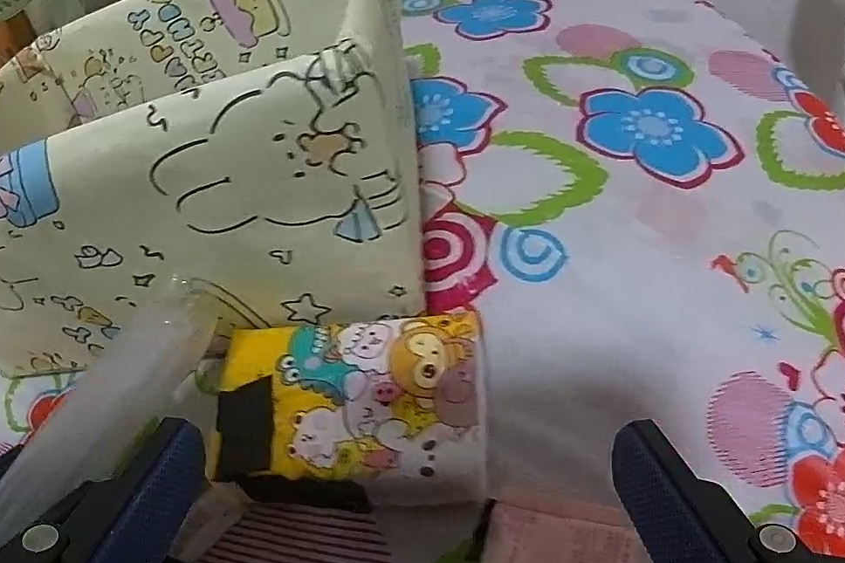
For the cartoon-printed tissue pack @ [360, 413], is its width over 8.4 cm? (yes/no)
No
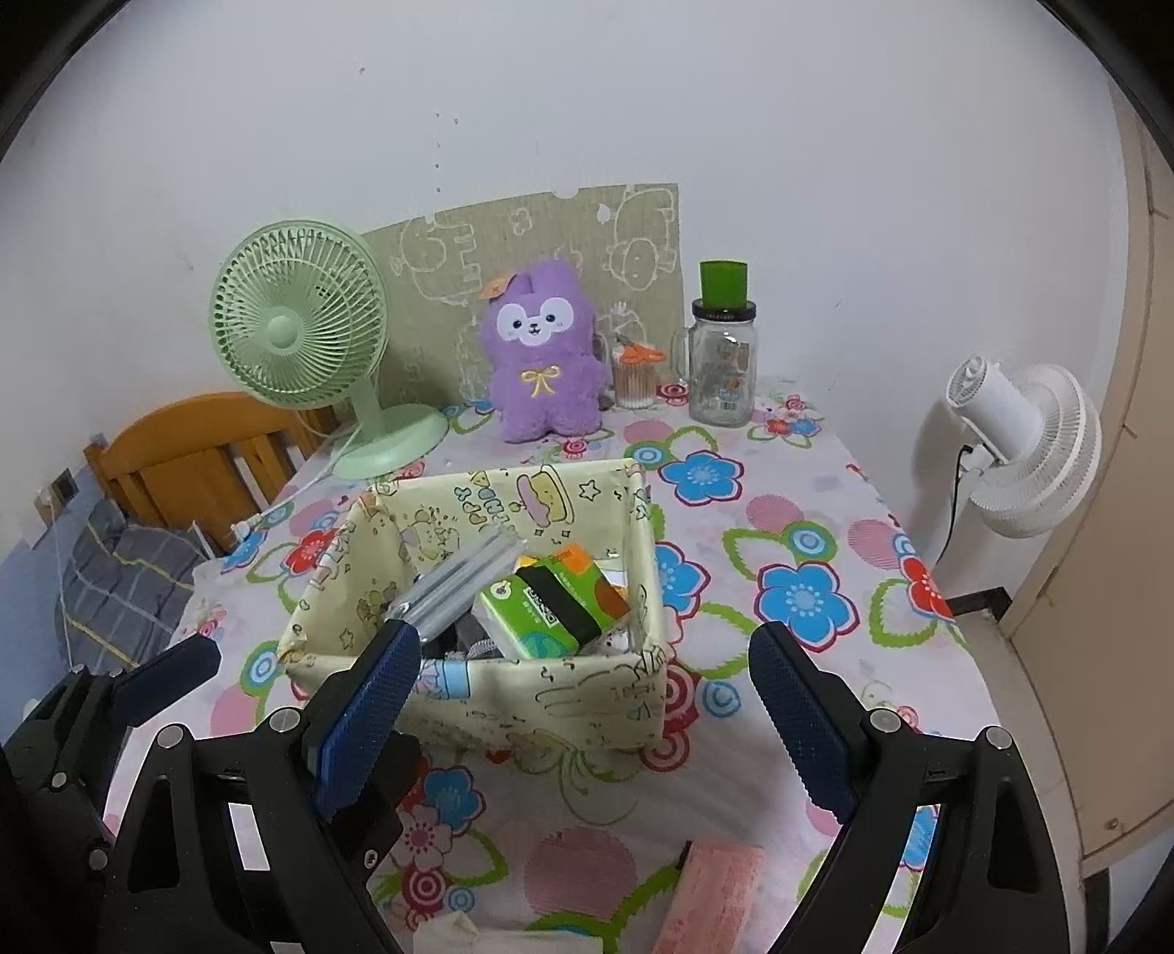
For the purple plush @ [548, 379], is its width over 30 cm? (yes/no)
No
